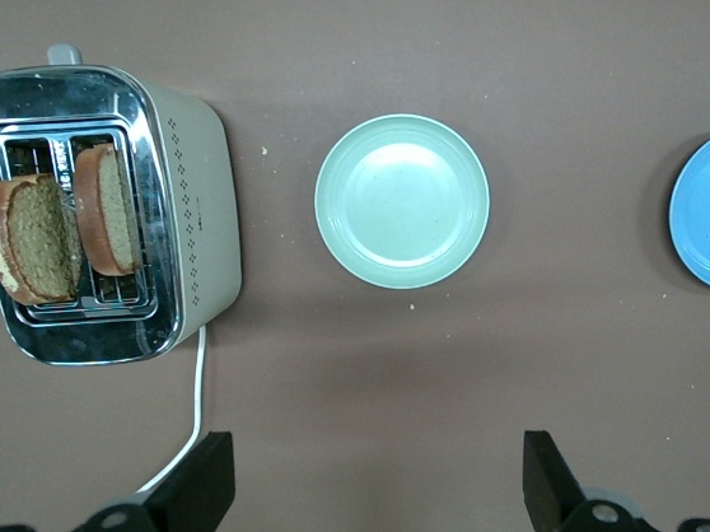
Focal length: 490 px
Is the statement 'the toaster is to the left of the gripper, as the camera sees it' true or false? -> true
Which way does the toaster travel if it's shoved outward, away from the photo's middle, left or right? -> left
